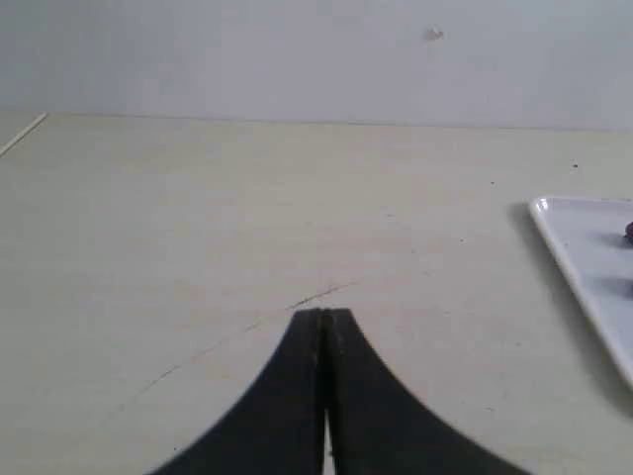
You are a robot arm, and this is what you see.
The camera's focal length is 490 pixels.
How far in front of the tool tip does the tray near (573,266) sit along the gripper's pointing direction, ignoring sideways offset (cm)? 28.4 centimetres.
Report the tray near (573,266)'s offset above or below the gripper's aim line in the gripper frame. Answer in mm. 120 millimetres down.
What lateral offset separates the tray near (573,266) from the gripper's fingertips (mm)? 223 millimetres to the right.
